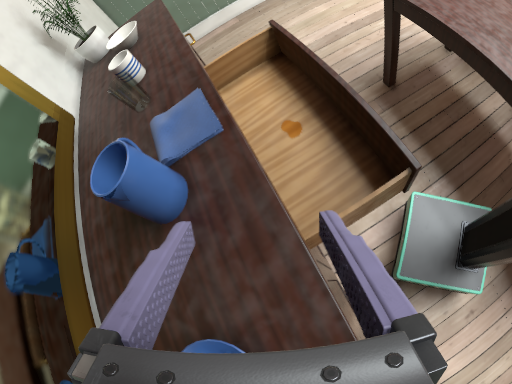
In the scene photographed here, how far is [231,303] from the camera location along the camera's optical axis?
0.41m

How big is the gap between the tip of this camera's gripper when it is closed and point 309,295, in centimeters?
25.9

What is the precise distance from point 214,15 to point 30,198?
99.91 inches

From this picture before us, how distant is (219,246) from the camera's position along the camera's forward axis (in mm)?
452

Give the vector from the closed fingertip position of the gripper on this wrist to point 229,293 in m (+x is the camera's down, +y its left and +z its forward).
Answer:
(0.146, 0.044, 0.251)

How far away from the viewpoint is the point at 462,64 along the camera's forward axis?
53.16 inches

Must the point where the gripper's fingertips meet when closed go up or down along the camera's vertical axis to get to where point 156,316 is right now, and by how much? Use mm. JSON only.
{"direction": "down", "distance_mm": 27}

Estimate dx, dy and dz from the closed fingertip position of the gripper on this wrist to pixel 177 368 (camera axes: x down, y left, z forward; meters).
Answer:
(0.018, 0.018, -0.116)

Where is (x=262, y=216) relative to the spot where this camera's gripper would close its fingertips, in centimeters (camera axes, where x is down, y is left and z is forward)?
(1.8, -1.1, 27.6)

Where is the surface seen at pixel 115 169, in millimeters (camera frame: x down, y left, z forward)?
(-43, 266, 452)

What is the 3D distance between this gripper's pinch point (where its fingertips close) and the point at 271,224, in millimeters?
269

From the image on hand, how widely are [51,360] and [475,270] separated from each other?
1.39 metres

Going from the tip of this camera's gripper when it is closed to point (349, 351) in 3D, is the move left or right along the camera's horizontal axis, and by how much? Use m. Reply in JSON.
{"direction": "right", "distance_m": 0.022}

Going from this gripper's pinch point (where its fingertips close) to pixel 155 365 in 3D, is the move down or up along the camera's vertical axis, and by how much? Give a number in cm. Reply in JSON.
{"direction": "down", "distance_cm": 1.8}

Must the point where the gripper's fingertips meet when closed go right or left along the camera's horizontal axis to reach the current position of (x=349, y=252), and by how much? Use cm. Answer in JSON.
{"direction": "right", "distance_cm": 4.3}

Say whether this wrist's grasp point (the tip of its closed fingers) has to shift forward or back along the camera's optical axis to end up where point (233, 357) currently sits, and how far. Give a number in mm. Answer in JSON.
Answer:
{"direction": "back", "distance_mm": 113}

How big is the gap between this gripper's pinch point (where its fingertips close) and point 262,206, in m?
0.28

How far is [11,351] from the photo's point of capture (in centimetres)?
22.3

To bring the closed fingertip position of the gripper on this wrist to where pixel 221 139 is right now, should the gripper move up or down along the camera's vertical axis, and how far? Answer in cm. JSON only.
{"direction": "up", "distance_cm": 13.0}

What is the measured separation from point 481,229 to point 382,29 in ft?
5.70
